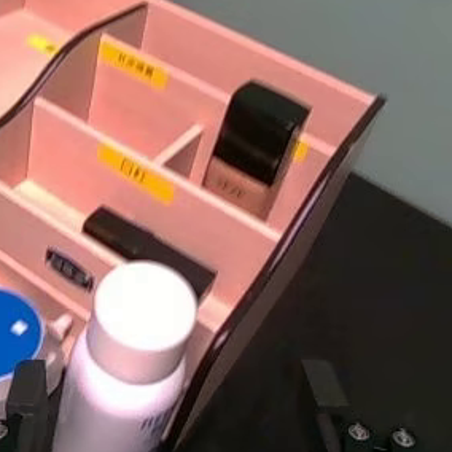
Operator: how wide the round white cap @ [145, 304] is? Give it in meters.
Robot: Roughly 0.032 meters.
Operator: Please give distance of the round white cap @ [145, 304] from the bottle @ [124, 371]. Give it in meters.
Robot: Roughly 0.023 meters.
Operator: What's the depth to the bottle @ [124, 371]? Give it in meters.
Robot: Roughly 0.210 meters.
